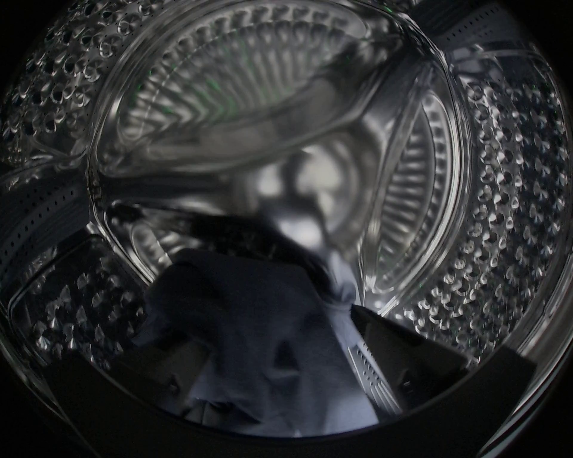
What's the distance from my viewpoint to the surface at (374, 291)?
21.4 centimeters

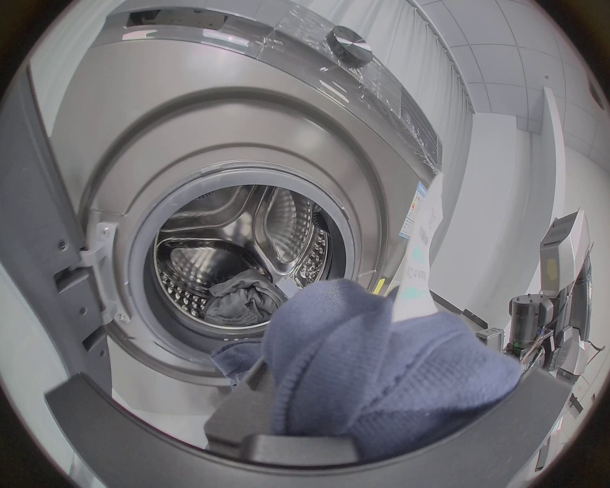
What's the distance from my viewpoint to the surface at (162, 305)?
19.2 centimeters

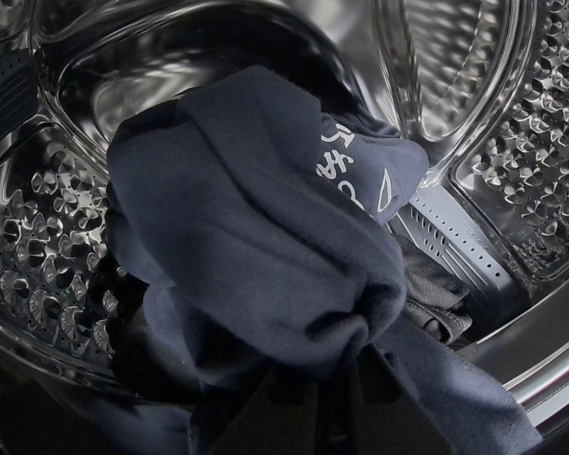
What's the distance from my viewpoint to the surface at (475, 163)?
19.0 centimeters

